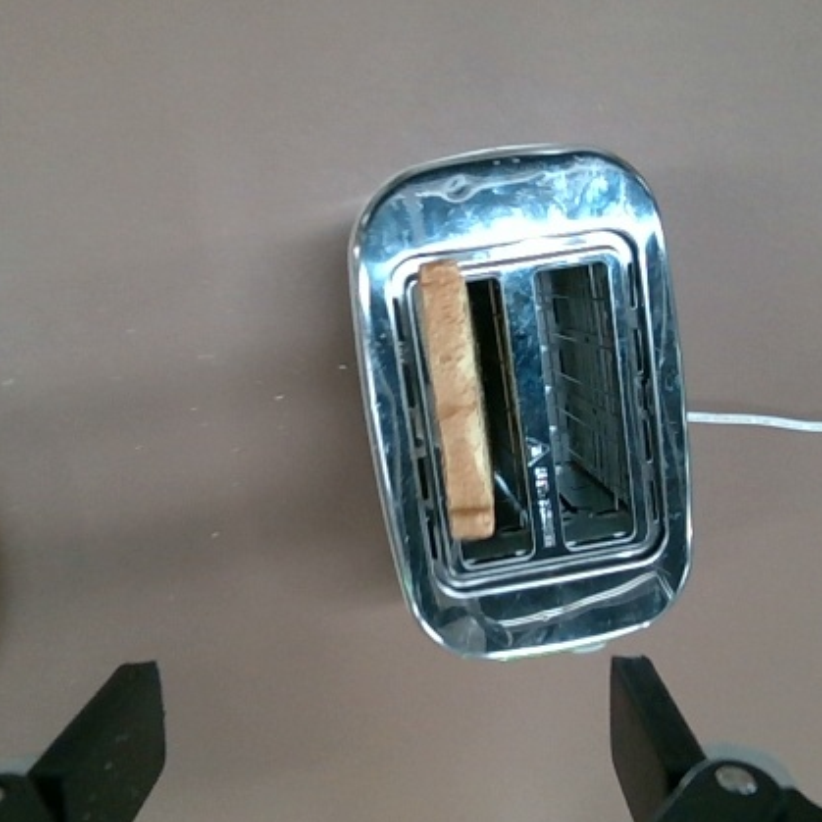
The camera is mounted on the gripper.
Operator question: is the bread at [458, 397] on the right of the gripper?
yes
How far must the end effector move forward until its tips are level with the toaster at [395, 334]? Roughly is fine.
0.20m
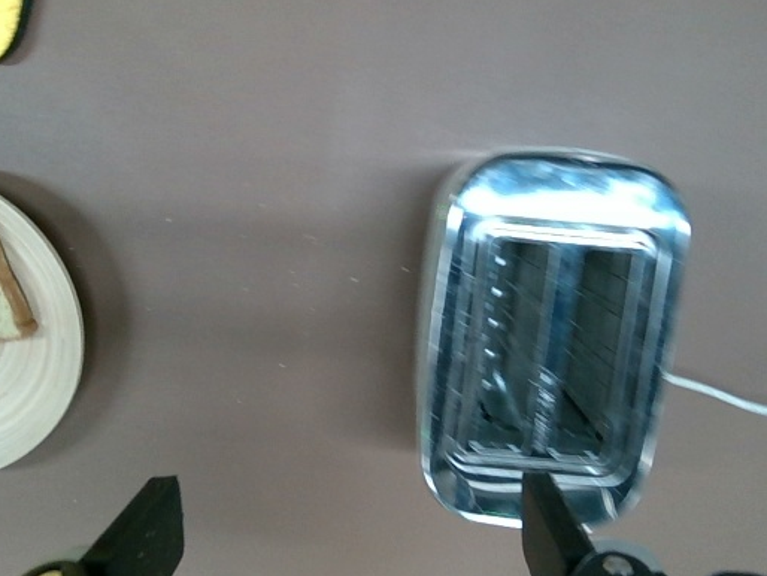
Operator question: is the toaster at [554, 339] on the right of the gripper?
yes
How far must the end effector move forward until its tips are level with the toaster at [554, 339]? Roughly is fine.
0.20m
